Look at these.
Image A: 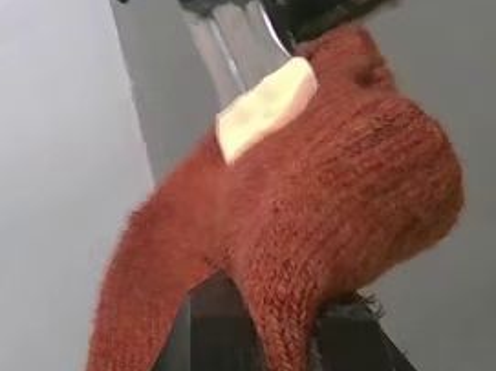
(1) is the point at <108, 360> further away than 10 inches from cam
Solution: No.
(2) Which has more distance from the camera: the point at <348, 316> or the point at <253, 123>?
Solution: point at <253, 123>
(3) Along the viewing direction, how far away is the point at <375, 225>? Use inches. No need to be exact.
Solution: 3
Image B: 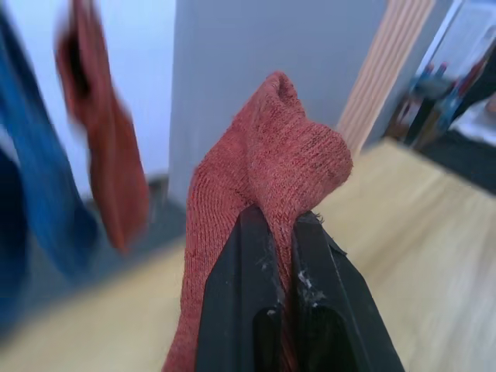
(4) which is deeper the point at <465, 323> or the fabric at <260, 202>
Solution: point at <465, 323>
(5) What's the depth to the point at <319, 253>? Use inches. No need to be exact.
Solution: 3
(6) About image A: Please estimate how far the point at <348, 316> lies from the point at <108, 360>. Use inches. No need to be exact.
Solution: 2
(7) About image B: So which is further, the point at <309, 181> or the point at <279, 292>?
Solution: point at <309, 181>
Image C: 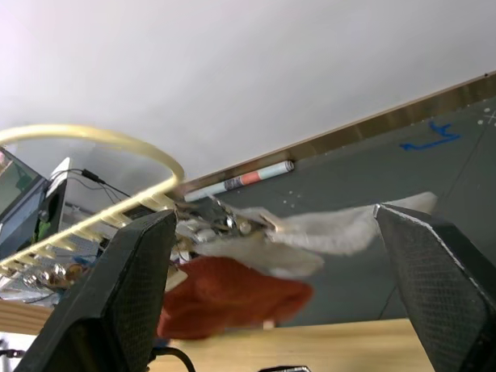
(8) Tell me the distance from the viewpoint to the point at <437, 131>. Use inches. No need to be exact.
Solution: 39
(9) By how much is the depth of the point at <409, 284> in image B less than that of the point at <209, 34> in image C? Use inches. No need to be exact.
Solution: 25
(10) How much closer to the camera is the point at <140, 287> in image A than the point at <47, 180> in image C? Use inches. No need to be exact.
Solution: 42
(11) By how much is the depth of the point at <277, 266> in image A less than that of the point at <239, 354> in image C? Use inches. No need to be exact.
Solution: 11
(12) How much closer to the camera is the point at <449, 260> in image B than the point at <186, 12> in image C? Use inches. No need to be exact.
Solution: 21
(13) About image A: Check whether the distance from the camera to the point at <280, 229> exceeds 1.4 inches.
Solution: Yes.
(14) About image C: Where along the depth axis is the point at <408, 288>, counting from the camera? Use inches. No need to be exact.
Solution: 3
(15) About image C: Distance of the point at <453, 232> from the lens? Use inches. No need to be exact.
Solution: 3
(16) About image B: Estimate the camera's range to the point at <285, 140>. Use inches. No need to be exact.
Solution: 4
